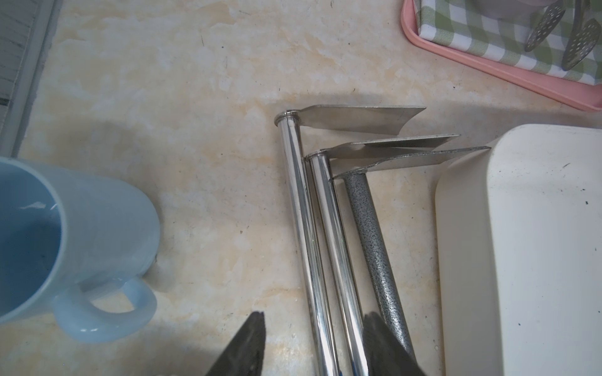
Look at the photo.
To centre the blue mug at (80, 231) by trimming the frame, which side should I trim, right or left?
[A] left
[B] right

[B]

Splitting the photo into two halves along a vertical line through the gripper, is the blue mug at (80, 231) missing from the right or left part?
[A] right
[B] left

[A]

